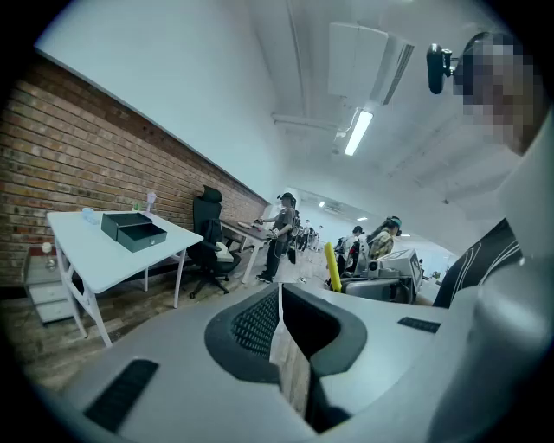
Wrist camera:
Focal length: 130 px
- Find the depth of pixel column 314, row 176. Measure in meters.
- Around 3.626 meters.
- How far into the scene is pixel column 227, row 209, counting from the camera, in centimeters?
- Somewhere near 208.5 centimeters.
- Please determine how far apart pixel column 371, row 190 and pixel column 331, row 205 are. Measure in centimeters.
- It's about 158.8 centimeters.
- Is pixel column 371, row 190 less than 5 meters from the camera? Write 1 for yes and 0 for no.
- 1
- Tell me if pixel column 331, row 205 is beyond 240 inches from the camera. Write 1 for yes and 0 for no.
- 0
